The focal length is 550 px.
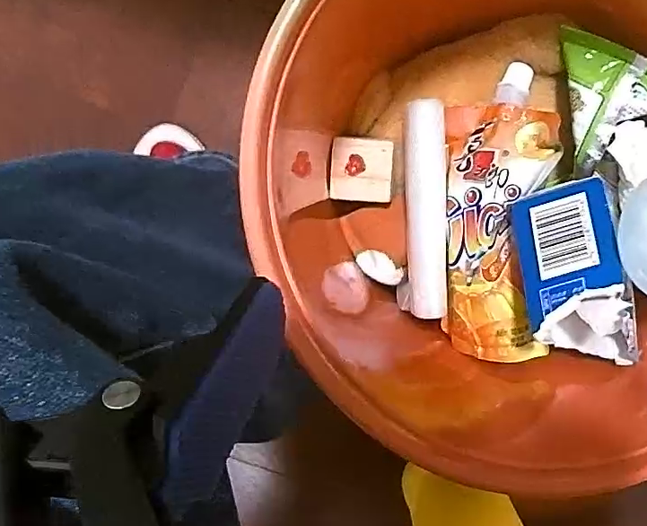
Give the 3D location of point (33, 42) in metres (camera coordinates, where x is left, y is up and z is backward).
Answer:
(0.310, 0.195, -0.476)

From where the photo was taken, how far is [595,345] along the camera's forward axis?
0.247 metres

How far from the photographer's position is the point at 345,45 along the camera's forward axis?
238mm

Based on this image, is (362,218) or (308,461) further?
(308,461)

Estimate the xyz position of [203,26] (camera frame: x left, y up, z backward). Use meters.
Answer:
(0.113, 0.195, -0.441)

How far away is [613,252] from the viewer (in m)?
0.221

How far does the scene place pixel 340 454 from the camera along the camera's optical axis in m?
0.528

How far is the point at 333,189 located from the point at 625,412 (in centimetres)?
19.2

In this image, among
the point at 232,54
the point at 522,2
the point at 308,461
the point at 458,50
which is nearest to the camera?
the point at 522,2

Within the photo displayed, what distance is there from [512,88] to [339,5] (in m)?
0.128

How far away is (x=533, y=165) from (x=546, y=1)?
9.2cm

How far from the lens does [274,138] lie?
0.572 ft

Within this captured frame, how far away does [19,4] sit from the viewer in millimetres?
477

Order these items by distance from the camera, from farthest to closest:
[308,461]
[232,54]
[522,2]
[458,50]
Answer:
1. [308,461]
2. [232,54]
3. [458,50]
4. [522,2]

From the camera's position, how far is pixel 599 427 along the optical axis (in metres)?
0.211

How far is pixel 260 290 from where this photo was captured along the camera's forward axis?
4.34 inches

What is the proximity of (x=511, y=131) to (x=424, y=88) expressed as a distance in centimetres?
6.4

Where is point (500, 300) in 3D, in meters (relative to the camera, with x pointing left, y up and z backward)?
(-0.090, -0.021, -0.275)

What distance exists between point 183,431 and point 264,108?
11.7cm

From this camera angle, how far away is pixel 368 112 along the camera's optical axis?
0.324 meters

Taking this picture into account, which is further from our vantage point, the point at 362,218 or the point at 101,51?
the point at 101,51

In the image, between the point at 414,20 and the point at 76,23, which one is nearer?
the point at 414,20

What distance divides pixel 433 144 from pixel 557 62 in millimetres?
83
